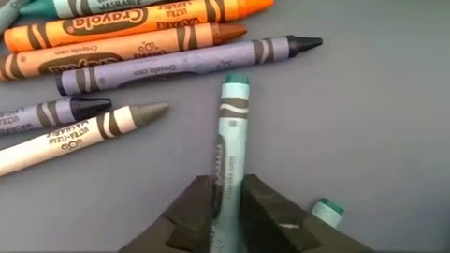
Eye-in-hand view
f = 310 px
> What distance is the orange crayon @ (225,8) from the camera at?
103 mm
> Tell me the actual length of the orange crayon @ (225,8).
92 mm
